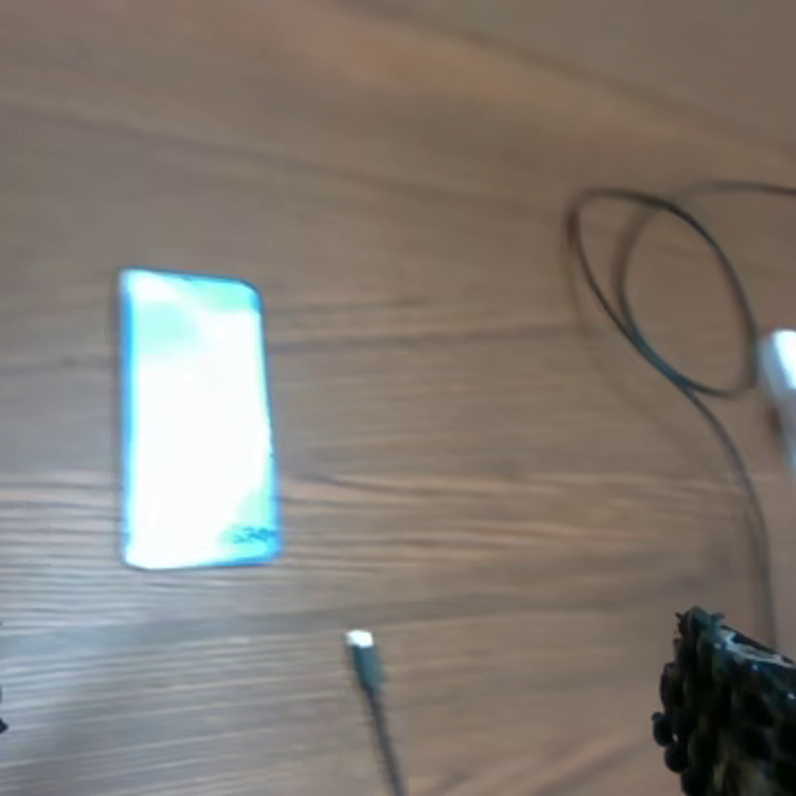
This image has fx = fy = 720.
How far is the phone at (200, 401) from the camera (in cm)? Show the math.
Real span ≈ 15.7 cm
Edge pixels: (199, 274), (202, 564)
Apparent span = √((202 − 199)² + (564 − 274)²) = 290 px
Depth = focal length × real span ÷ apparent span = 720 × 15.7 ÷ 290 = 39.0 cm
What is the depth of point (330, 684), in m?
0.370
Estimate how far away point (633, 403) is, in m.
0.541
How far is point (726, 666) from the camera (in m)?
0.086
